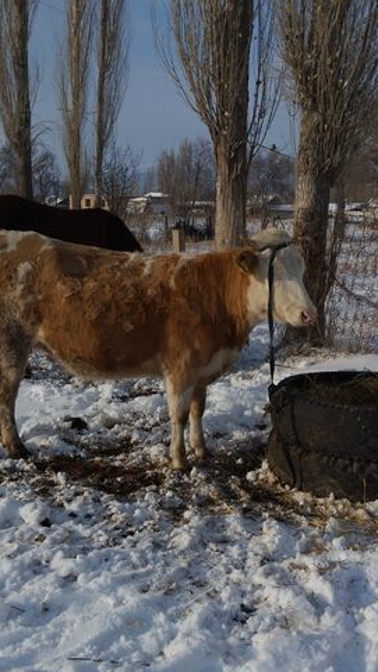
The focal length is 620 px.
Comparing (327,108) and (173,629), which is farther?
(327,108)

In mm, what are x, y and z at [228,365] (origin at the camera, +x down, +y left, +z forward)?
(190, -249, 3973)

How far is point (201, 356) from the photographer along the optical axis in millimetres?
3808

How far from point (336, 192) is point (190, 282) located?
15.2ft

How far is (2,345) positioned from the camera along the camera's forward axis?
4.13m

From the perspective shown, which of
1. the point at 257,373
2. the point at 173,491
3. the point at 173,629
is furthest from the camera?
the point at 257,373

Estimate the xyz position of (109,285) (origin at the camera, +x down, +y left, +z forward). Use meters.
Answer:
(-0.31, 0.50, 3.89)

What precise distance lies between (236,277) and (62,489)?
5.41 ft

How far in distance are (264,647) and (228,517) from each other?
1.05 m

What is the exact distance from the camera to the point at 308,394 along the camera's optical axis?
371 cm

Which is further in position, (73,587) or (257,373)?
(257,373)

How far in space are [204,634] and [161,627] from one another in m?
0.18

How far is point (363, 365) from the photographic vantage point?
225 inches

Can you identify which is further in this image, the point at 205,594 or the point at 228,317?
the point at 228,317

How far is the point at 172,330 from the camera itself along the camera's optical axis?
150 inches

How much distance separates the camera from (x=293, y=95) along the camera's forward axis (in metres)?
6.33

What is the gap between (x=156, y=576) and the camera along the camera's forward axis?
2.75 m

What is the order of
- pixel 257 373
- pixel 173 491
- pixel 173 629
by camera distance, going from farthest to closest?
pixel 257 373 > pixel 173 491 > pixel 173 629

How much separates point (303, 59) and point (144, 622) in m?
5.42

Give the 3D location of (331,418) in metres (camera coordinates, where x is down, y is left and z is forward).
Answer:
(0.45, -0.78, 3.38)

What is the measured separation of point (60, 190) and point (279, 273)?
52.4 meters

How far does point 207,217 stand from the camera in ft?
77.2

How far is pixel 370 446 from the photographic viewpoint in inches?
132
